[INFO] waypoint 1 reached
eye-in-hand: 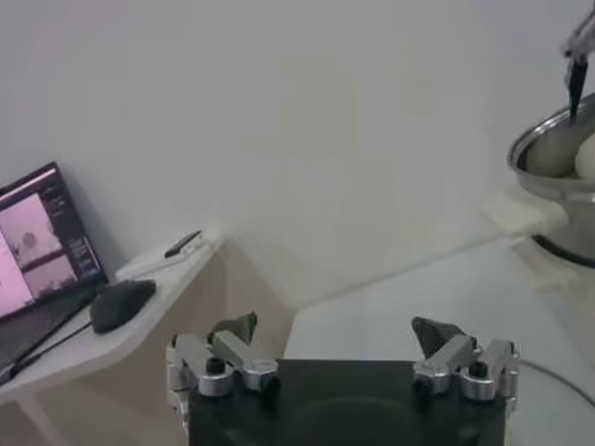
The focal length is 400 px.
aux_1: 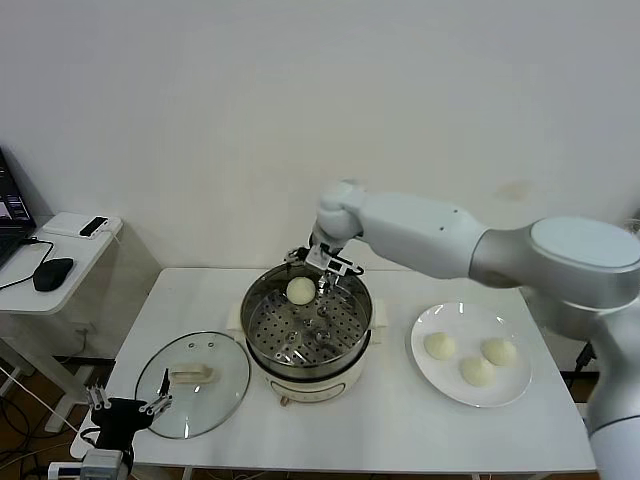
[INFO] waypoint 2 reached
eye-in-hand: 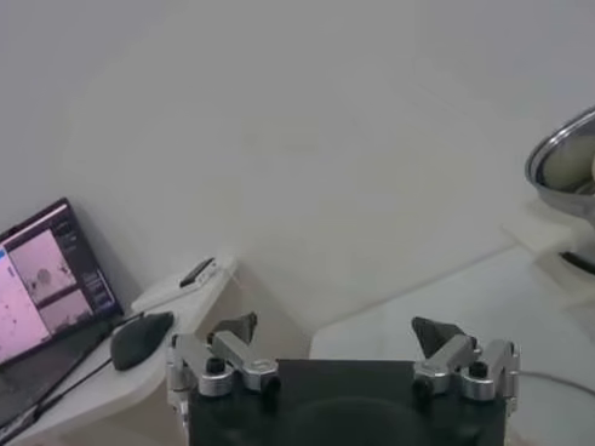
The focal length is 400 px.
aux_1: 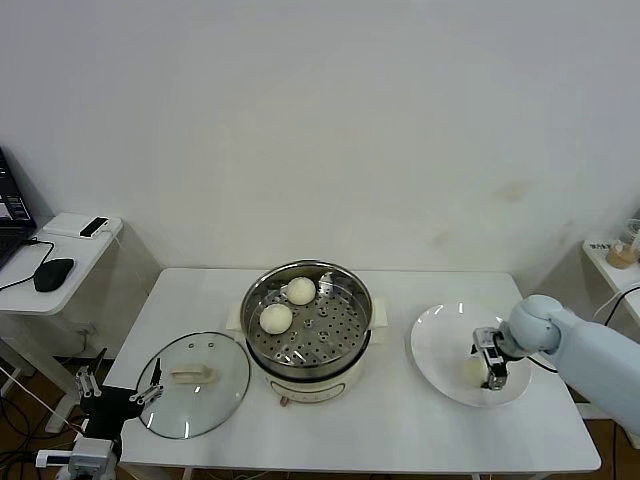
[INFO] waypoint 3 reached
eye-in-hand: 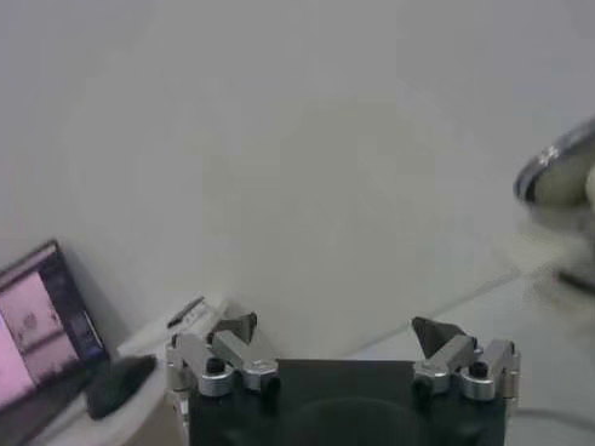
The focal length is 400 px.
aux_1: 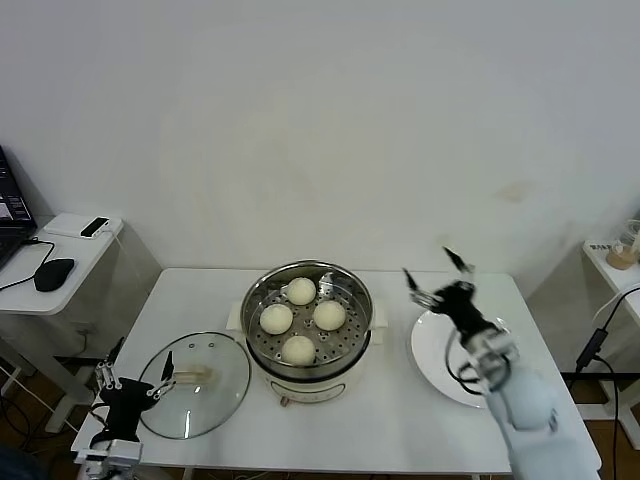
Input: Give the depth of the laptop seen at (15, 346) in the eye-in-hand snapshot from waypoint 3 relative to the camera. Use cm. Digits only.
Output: 79.3
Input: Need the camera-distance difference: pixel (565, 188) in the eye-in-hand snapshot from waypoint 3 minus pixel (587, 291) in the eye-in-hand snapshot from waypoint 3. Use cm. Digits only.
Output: 10.9
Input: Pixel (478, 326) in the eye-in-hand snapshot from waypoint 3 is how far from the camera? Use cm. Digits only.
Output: 57.8
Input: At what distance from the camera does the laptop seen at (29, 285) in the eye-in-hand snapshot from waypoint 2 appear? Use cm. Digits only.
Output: 81.6
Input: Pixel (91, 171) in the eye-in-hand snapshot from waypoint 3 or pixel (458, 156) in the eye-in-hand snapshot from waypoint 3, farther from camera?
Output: pixel (91, 171) in the eye-in-hand snapshot from waypoint 3
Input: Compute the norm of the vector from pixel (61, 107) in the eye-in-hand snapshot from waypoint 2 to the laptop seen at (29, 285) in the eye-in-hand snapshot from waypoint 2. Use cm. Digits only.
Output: 36.0
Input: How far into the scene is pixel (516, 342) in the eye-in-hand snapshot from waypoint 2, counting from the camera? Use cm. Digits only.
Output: 48.3
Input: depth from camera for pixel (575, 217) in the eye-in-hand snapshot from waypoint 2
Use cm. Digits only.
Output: 30.1
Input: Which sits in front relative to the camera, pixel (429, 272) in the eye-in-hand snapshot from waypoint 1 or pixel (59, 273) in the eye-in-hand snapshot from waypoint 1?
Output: pixel (429, 272) in the eye-in-hand snapshot from waypoint 1
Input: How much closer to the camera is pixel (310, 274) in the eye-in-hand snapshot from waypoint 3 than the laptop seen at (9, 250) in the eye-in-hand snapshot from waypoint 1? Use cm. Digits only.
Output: 12.5
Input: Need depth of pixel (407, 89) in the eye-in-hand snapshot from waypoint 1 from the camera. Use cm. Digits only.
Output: 62.5
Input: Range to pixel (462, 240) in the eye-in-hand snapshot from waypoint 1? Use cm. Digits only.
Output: 69.1
